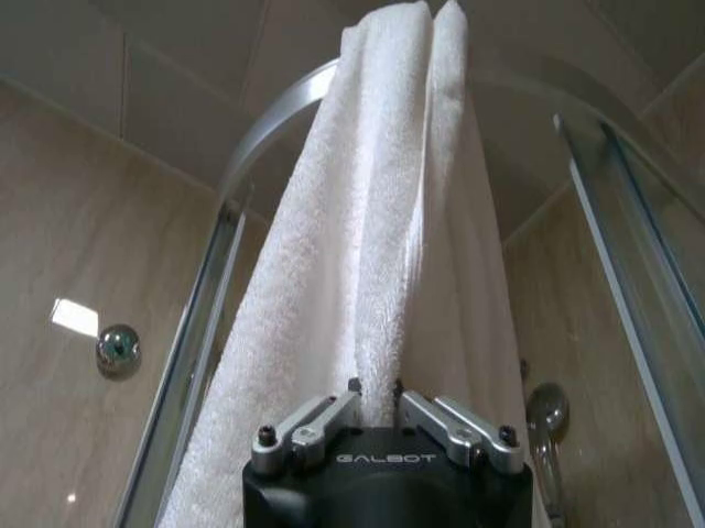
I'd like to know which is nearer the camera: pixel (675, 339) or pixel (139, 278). pixel (675, 339)
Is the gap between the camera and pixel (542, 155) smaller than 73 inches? yes
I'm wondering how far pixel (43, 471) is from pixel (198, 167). about 27.3 inches
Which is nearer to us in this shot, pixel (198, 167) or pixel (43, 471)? pixel (43, 471)
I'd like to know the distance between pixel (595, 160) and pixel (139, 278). about 40.3 inches
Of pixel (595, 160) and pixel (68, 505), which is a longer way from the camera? pixel (68, 505)
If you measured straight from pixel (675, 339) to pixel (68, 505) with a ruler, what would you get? about 39.3 inches
